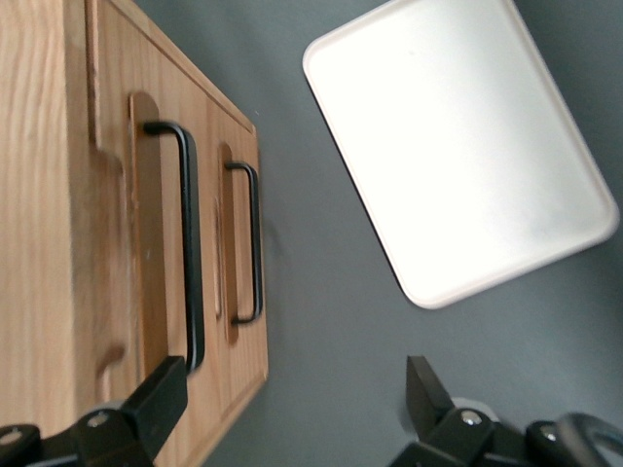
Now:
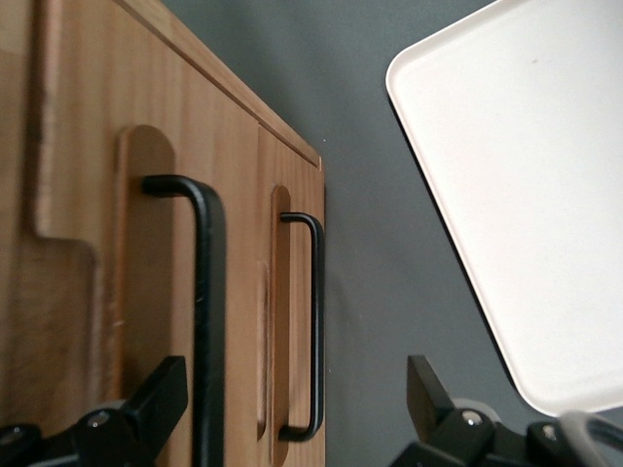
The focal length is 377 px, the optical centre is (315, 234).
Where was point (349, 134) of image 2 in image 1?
[276, 108]
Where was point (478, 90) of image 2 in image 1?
[372, 74]
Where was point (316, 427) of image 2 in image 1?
[257, 316]
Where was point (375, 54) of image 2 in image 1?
[294, 43]
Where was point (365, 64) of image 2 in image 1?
[287, 51]
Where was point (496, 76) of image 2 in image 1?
[385, 63]
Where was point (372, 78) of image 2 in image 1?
[292, 63]
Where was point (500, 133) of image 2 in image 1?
[389, 106]
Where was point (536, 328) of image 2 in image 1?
[417, 248]
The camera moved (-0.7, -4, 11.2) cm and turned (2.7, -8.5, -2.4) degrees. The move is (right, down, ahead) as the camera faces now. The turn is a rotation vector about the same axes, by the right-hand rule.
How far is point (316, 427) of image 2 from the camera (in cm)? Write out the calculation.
Same point in image 1: (257, 316)
Lens distortion: small
Corrected for the turn = (257, 316) rotated by (-2.7, 8.5, 2.4) degrees = (309, 332)
Disparity in y = 332 − 427 = -95 px
Pixels from centre = 332 − 234 = 98 px
Depth = (focal length × move down − pixels from centre × move ahead) / disparity = (377 × (-4) − 98 × 11.2) / (-95) = (-1508 − 1097.6) / (-95) = -2605.6 / (-95) = 27.4 cm
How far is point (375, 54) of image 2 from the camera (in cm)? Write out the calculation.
Same point in image 1: (294, 43)
Lens distortion: small
Corrected for the turn = (294, 43) rotated by (-2.7, 8.5, 2.4) degrees = (357, 65)
Disparity in x = 357 − 375 = -18 px
Pixels from centre = 357 − 315 = 42 px
Depth = (focal length × move right − pixels from centre × move ahead) / disparity = (377 × (-0.7) − 42 × 11.2) / (-18) = (-263.9 − 470.4) / (-18) = -734.3 / (-18) = 40.8 cm
